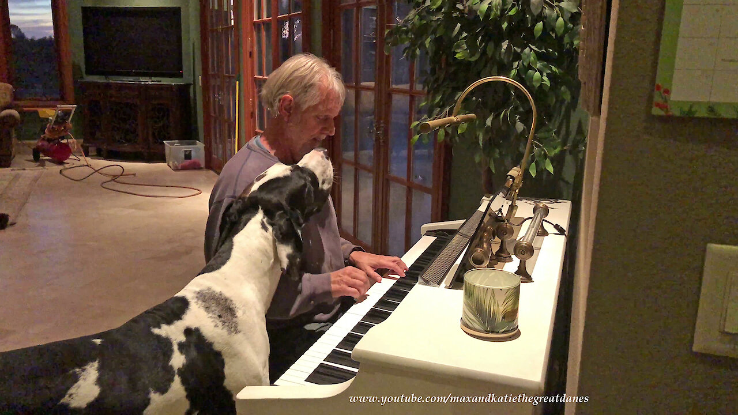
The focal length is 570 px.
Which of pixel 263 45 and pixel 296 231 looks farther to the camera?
pixel 263 45

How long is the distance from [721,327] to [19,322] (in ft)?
10.7

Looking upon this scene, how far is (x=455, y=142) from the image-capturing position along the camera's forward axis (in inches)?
88.8

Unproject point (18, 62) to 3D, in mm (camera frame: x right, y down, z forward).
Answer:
(-5064, -2093, 8156)

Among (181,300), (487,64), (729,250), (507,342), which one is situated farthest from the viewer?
(487,64)

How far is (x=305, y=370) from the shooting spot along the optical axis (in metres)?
1.23

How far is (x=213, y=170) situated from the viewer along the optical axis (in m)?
7.29

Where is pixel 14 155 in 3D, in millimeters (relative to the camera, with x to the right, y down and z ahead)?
(-4610, -670, 7340)

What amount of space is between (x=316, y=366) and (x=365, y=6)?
102 inches

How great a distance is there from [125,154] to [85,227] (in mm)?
3751

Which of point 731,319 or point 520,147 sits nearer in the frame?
point 731,319

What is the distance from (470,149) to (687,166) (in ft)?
6.14

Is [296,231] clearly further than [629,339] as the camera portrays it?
Yes

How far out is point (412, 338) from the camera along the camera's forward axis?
90 cm

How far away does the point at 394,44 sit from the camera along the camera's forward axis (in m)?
2.32

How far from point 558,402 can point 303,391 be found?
29.9 inches

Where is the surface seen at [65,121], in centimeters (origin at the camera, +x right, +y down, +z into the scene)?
(-382, -108, 711)

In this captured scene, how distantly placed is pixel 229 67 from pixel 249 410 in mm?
5679

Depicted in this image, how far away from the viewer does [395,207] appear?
3.30 m

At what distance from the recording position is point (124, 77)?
27.4 feet

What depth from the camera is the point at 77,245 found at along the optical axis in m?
4.22

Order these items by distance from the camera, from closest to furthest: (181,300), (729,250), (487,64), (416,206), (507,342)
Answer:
(729,250)
(507,342)
(181,300)
(487,64)
(416,206)

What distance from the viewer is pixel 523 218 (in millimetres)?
1702
